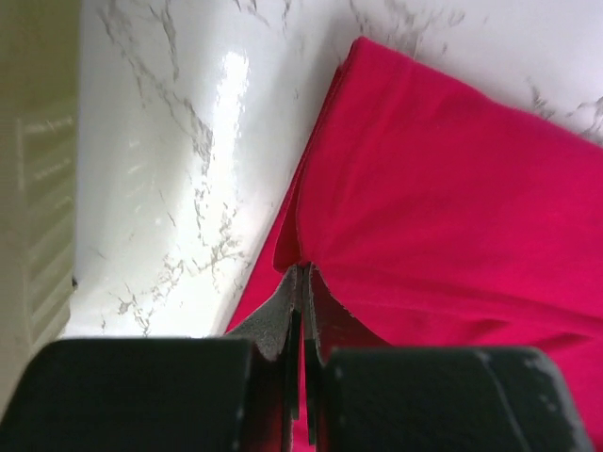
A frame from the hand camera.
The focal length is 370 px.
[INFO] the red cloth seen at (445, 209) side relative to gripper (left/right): right
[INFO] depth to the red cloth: 16 centimetres
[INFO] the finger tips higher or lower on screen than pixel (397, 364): higher
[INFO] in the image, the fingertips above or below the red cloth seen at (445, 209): below
